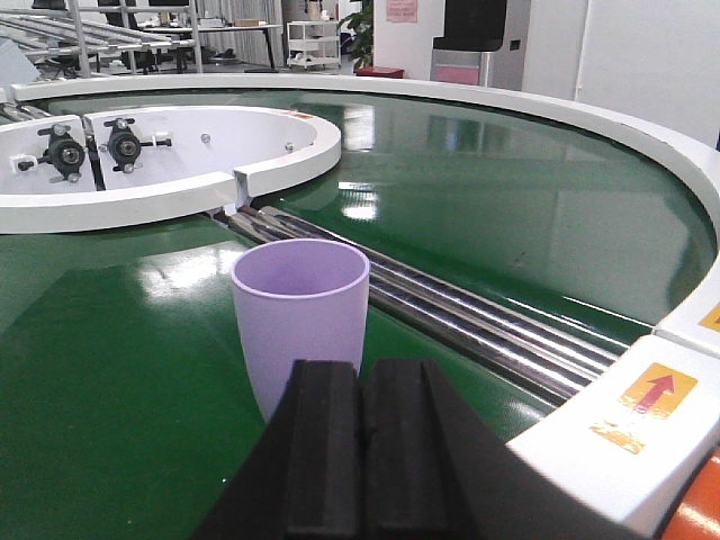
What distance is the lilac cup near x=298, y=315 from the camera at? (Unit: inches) Roughly 10.9in from the viewpoint.
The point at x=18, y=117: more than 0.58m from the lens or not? yes
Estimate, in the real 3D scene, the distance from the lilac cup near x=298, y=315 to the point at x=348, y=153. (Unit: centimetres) My estimate is 69.5cm.
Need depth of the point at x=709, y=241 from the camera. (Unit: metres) 0.592m, roughly.
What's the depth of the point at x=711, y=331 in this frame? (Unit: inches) The camera is 14.2in from the point at x=711, y=331.
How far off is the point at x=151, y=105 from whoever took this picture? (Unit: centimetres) Close to 137.3cm.
